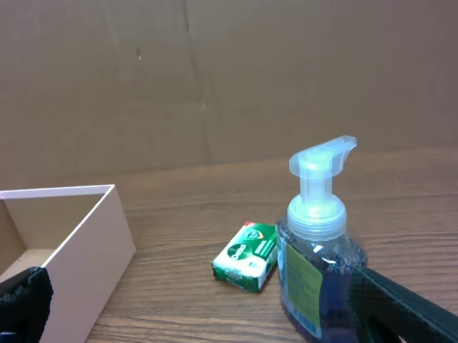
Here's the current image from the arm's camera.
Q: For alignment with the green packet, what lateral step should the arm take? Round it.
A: 5 centimetres to the right.
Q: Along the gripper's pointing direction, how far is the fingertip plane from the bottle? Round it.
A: 10 centimetres.
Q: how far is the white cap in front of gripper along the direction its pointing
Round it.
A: 12 centimetres.
